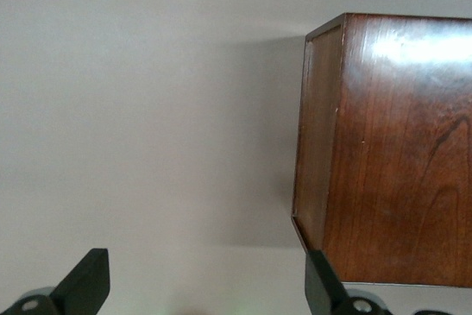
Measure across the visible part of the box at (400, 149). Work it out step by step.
Real size ≈ 33.8 cm
Edges: (394, 282), (407, 16)
Size in pixels = √((407 - 394)² + (282 - 16)²) = 266 px
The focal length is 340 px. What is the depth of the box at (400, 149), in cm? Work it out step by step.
Distance from the camera = focal length · real size / size in pixels = 340 · 33.8 / 266 = 43.2 cm
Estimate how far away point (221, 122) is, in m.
0.622
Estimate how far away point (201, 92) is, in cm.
61.3
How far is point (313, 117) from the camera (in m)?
0.516
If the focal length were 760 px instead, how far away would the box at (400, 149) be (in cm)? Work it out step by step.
Distance from the camera = focal length · real size / size in pixels = 760 · 33.8 / 266 = 96.6 cm
